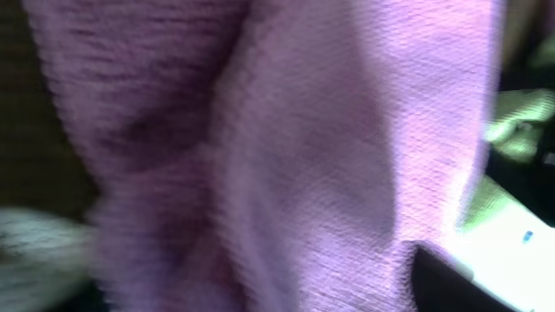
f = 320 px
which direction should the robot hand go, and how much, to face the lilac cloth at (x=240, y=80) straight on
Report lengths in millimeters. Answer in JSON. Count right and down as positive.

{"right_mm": -12, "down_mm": -48}

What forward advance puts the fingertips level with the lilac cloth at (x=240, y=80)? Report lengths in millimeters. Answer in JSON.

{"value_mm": 20}

